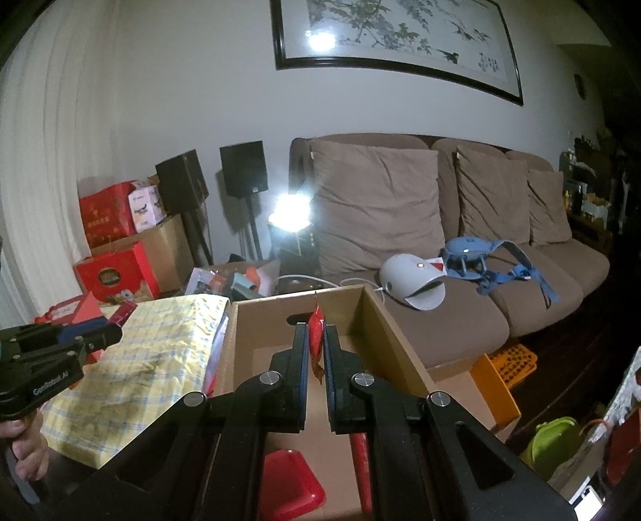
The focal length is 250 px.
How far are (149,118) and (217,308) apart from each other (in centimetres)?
112.4

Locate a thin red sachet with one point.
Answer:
(315, 335)

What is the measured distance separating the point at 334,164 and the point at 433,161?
0.460 m

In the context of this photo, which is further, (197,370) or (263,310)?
(263,310)

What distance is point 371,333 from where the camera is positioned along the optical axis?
0.399 meters

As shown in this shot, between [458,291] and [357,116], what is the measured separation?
906 millimetres

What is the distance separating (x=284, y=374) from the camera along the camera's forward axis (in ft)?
0.268

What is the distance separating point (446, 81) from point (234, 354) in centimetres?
157.7

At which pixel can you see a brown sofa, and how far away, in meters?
[401, 225], 0.875 meters

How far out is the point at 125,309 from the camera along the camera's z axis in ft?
0.578

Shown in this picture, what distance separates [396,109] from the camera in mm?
1019

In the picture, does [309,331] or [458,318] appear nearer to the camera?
[309,331]

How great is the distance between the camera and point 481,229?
0.935 metres

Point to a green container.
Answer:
(553, 441)

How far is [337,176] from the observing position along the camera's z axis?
88.1cm

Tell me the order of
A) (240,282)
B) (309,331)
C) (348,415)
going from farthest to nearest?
(240,282), (309,331), (348,415)

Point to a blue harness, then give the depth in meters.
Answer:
[481, 257], 0.764 meters

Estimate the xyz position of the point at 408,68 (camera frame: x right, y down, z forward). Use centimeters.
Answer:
(49.4, -103.9, 91.4)

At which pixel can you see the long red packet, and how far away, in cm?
[361, 461], 22.9 cm

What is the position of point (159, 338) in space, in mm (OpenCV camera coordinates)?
(-280, 131, 370)

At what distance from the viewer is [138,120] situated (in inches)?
33.84

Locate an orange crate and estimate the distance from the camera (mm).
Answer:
(509, 361), 698 mm

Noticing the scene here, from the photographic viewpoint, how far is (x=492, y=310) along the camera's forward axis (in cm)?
62.4
